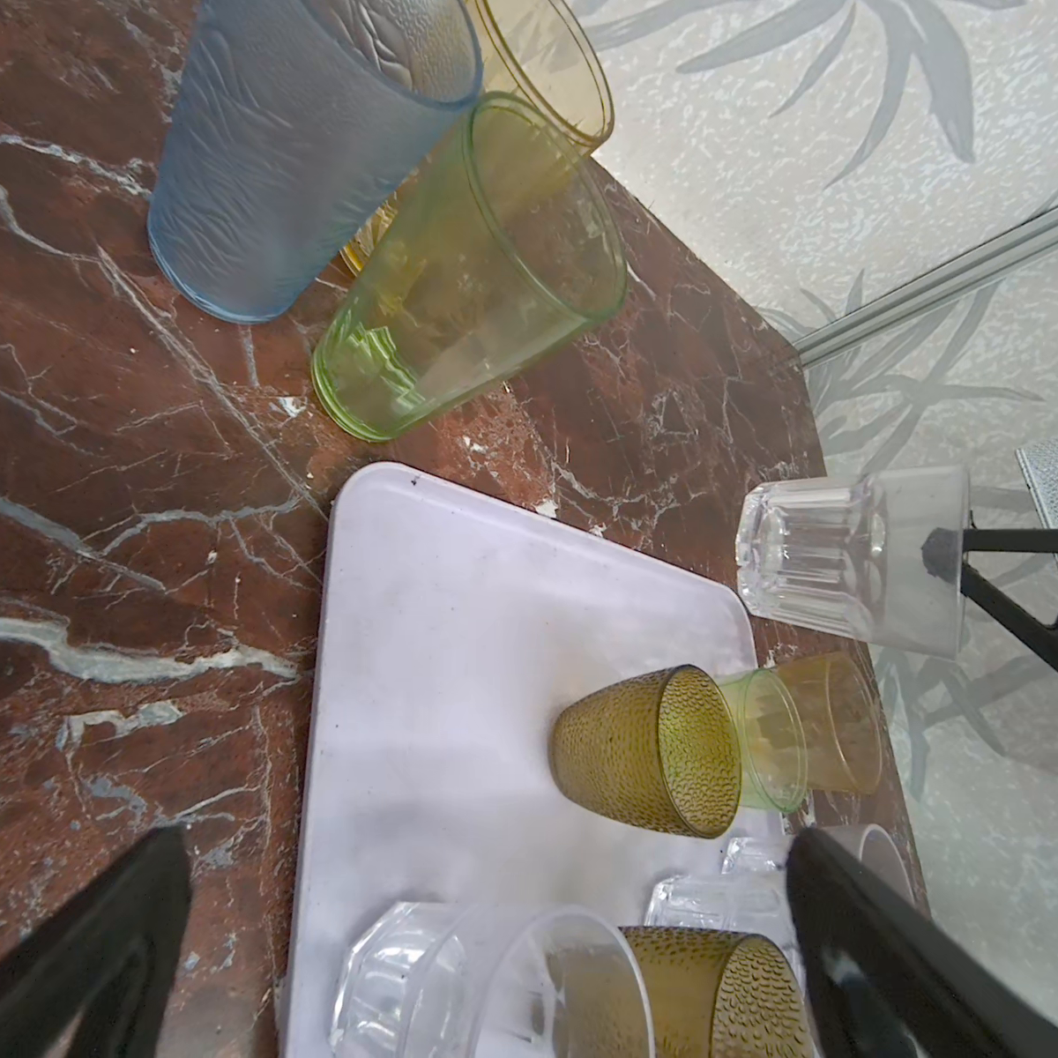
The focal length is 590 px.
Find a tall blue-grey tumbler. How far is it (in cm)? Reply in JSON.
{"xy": [323, 90], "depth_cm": 17.2}
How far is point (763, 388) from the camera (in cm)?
72.4
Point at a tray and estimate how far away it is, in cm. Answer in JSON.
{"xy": [488, 611], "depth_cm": 32.4}
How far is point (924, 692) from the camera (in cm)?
72.5
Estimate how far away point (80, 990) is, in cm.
6.9
